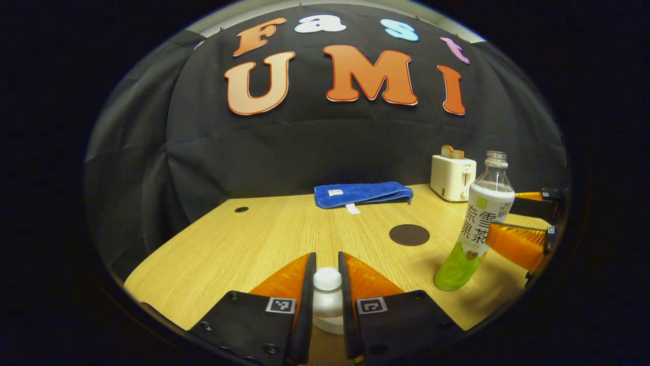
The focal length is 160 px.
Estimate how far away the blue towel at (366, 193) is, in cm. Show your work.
True size ≈ 36.5 cm
Edges: (314, 197), (412, 190)
Apparent size = √((412 - 314)² + (197 - 190)²) = 98 px
Depth = focal length · true size / apparent size = 160 · 36.5 / 98 = 59.6 cm
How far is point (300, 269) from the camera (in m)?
0.105
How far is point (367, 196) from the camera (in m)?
0.558
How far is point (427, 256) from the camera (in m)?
0.243
